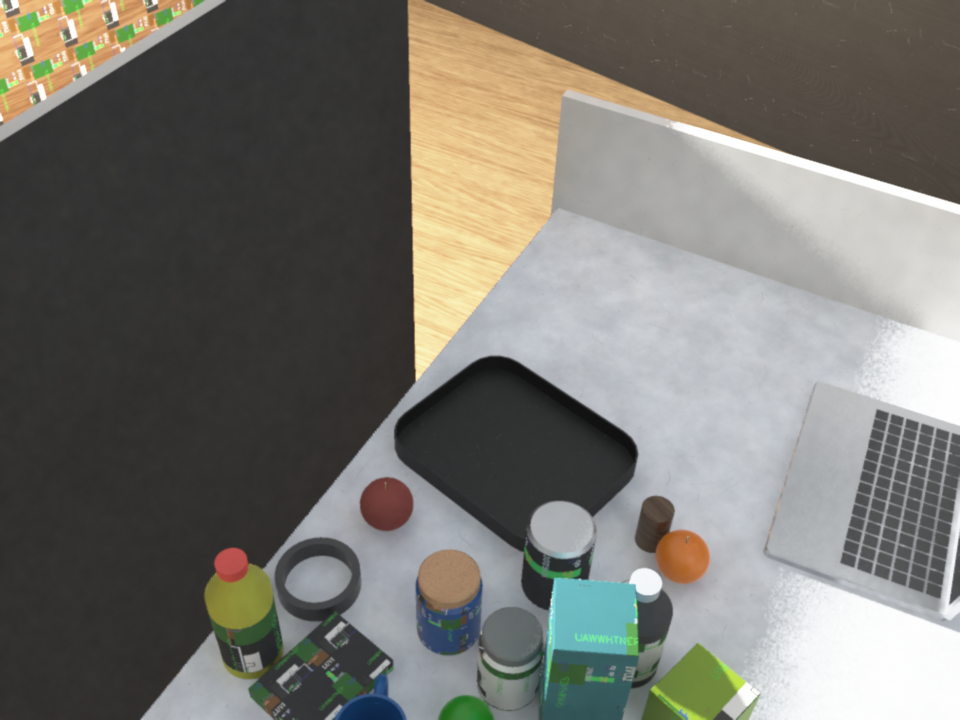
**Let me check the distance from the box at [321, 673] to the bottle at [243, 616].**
11.9cm

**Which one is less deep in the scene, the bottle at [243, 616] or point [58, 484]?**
the bottle at [243, 616]

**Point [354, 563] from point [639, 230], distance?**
74.3cm

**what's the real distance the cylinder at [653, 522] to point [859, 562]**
24.5cm

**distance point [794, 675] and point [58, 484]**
87.3cm

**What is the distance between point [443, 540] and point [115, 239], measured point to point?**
51.1cm

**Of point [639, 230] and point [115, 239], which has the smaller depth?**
point [115, 239]

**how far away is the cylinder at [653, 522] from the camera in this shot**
116.1cm

